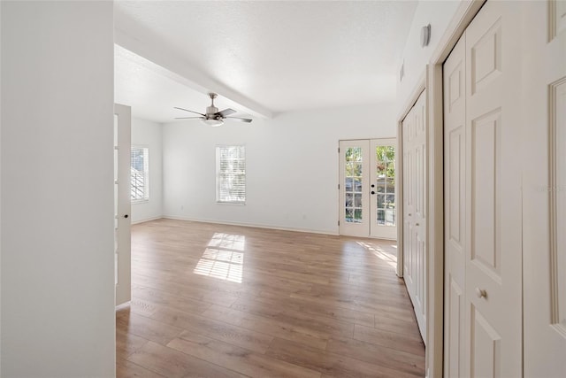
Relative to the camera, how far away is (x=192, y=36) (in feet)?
8.57

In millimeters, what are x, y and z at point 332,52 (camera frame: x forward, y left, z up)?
(2963, -606, 1650)

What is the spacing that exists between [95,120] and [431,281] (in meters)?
1.94

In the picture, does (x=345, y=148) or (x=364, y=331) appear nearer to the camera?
(x=364, y=331)

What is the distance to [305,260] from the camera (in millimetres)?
3900

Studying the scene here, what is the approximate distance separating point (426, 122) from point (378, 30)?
1.53 meters

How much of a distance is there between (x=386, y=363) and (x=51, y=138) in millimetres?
2291

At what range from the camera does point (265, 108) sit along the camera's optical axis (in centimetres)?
568

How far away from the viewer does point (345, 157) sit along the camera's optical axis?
549cm

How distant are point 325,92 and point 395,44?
1766mm

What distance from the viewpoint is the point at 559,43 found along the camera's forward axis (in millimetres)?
565

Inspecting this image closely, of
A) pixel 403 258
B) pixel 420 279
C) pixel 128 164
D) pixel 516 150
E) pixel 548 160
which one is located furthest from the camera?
pixel 403 258

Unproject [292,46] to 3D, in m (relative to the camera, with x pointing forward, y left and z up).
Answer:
(2.81, -0.11, 1.64)

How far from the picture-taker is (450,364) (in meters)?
1.33

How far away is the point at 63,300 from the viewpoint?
941 millimetres

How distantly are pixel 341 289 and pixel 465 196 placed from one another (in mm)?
2099

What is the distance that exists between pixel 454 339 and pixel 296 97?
442 centimetres

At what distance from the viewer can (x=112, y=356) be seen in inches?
44.0

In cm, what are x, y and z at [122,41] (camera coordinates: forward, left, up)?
(252, 166, 152)

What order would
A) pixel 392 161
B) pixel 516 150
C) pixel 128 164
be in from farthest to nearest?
pixel 392 161 → pixel 128 164 → pixel 516 150

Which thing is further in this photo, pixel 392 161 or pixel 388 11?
pixel 392 161

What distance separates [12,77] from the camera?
0.79 m

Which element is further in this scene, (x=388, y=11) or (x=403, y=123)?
(x=403, y=123)
